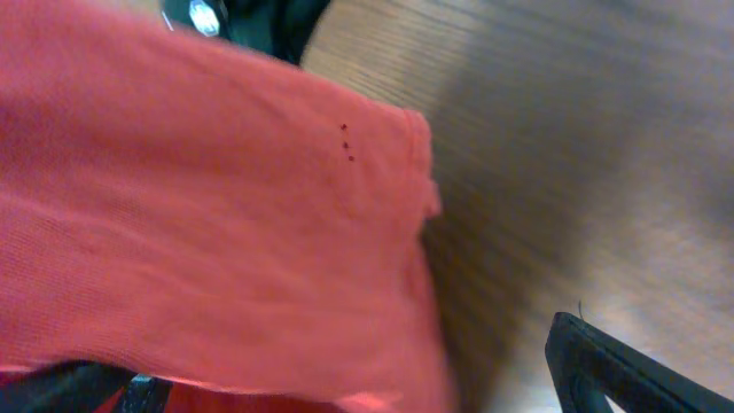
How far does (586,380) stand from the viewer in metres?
0.080

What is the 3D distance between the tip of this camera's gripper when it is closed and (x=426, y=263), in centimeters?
15.2

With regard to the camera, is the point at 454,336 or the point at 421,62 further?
the point at 421,62

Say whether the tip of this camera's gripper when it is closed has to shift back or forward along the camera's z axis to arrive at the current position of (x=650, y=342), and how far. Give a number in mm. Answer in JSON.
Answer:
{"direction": "forward", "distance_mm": 73}

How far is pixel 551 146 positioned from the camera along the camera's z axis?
0.717ft

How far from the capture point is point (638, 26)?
210 mm

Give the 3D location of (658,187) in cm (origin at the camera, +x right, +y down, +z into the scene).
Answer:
(14.7, -0.8, 18.3)

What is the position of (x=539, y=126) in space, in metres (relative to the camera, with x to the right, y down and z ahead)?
(0.107, -0.047, 0.226)

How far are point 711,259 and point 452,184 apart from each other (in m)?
0.133

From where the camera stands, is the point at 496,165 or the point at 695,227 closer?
the point at 695,227

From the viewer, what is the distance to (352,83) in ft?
1.087

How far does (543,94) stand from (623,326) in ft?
0.454

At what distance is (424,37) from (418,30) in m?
0.012

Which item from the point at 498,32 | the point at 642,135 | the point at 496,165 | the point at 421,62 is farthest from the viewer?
the point at 421,62

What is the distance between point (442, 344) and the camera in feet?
0.722

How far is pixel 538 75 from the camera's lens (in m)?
0.235

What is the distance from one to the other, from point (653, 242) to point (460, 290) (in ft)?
0.326

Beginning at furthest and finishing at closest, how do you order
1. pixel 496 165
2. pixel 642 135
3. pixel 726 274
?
1. pixel 496 165
2. pixel 642 135
3. pixel 726 274

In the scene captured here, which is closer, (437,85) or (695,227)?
(695,227)

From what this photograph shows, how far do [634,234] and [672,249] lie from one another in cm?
1.6

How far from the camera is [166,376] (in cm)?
8.9

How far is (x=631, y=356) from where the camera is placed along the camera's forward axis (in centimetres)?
7.0

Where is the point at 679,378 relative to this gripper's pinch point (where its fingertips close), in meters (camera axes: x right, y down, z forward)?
(0.054, -0.005, -0.032)

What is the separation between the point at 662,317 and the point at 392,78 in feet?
0.774

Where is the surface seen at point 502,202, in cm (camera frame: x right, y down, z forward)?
(8.4, -0.1, 22.5)

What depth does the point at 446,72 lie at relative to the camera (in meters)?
0.277

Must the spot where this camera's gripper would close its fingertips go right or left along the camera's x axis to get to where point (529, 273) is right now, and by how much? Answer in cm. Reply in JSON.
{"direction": "right", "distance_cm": 9.2}
